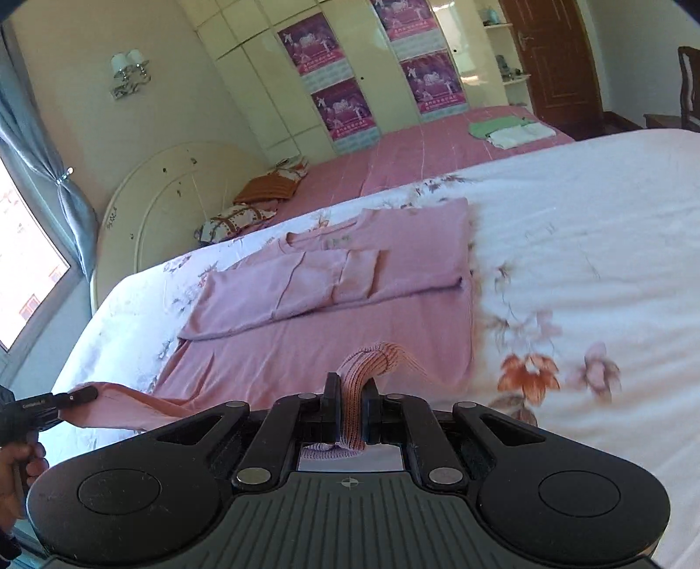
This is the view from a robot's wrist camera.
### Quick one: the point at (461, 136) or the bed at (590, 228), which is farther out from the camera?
Between the bed at (590, 228) and the point at (461, 136), the more distant from the lens is the point at (461, 136).

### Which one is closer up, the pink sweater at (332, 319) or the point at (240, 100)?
Of the pink sweater at (332, 319) and the point at (240, 100), the camera is closer to the pink sweater at (332, 319).

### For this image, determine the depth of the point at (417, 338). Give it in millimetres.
The estimated depth of the point at (417, 338) from the camera is 333 mm.

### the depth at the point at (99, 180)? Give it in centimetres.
The point at (99, 180) sits 113.9 cm from the camera.

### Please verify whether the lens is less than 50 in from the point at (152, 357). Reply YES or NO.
YES

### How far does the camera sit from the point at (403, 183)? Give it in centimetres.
The distance between the lens and the point at (403, 183) is 120.9 cm.

